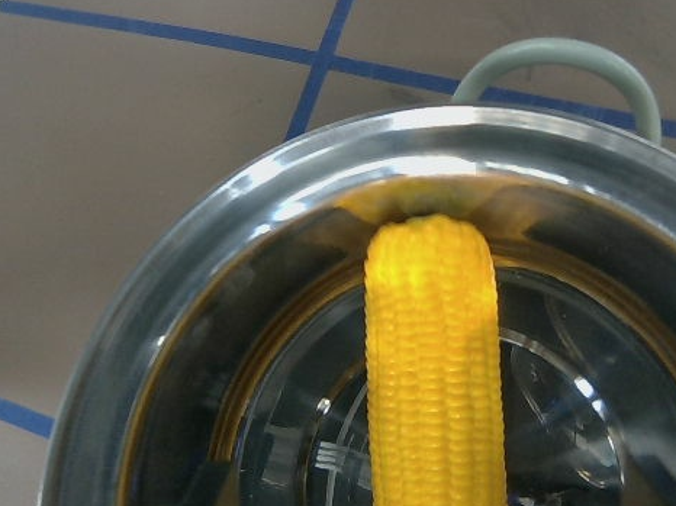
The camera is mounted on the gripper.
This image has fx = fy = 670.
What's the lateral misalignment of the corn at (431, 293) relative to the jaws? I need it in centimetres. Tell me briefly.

Estimate: 0.8 centimeters to the right.

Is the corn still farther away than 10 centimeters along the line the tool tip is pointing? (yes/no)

no

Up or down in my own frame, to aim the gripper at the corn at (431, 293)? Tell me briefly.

You'd move up.

